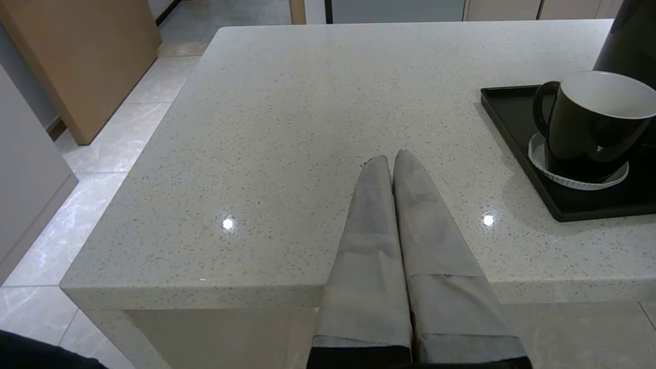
(1) What is the depth value of the spot at [4, 138]? (in cm) No need to be exact. Write numbers in words.
Solution: one hundred twenty-six centimetres
(2) What's the depth to the spot at [452, 0]? (in cm) No need to be exact. Write numbers in words.
Solution: one hundred seventy centimetres
(3) At what distance from the camera does the spot at [194, 186] appear? (in cm) No need to be exact. Write numbers in words.
Solution: forty-three centimetres
(4) Is the spot at [202, 73] farther from the camera than the spot at [116, 230], or is it the other way around?
Solution: the spot at [202, 73]
(5) In this picture, how far from the camera is the spot at [302, 44]? (in cm) No need to be exact. Write numbers in words.
Solution: seventy-one centimetres
(6) Give the depth of the spot at [570, 327] relative to the camera. (in cm) No need to be exact. Write numbers in words.
Solution: one hundred three centimetres
